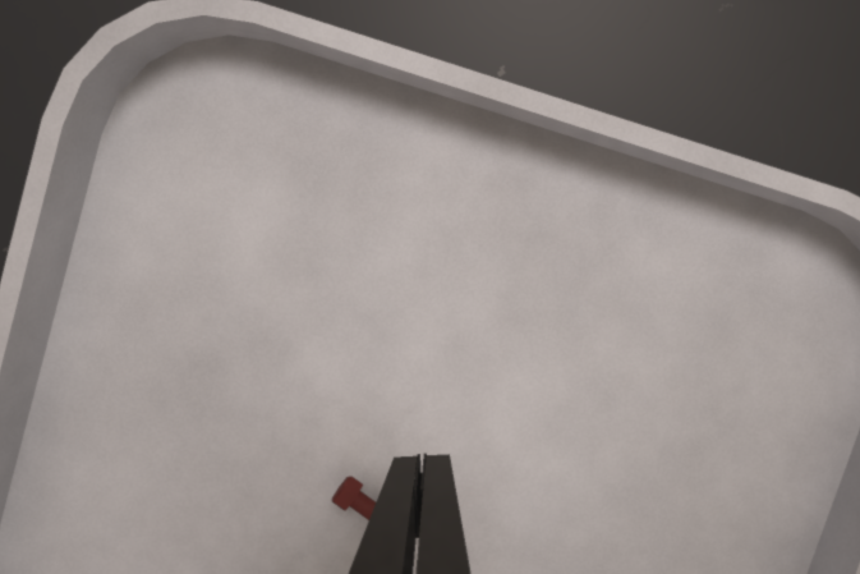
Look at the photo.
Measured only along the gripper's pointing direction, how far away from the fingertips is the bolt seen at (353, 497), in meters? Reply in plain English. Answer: Counting only the direction the gripper points, the bolt seen at (353, 497) is ahead of the jaw tips by 0.035 m.
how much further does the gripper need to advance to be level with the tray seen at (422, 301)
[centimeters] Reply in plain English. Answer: The approach-axis offset between the TCP and the tray seen at (422, 301) is 4.7 cm.
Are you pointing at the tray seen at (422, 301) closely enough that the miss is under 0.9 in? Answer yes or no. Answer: no
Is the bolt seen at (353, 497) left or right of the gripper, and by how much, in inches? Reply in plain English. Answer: The side-to-side move that centers the gripper on the bolt seen at (353, 497) is 0.9 in to the left.
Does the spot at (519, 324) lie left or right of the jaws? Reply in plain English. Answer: Measured against the claw, the spot at (519, 324) lies right.
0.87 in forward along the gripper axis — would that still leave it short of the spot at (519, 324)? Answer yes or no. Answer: yes
